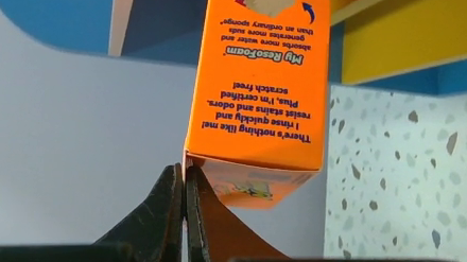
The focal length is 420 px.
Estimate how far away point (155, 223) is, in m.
0.094
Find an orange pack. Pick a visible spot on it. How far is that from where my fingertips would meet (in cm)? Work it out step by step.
Where the fingertips would meet: pixel (184, 176), depth ≈ 14.9 cm
Orange pack: pixel (255, 140), depth ≈ 12.4 cm
Ahead = object depth - fingertip depth = 12.4 - 14.9 = -2.5 cm
Right of the fingertips ≈ 2.1 cm
Down from the fingertips ≈ -1.4 cm
Total distance = √(ahead² + right² + down²) = √((-2.5)² + 2.1² + (-1.4)²) = 3.6 cm
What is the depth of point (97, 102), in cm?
71.8
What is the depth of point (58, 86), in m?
0.710
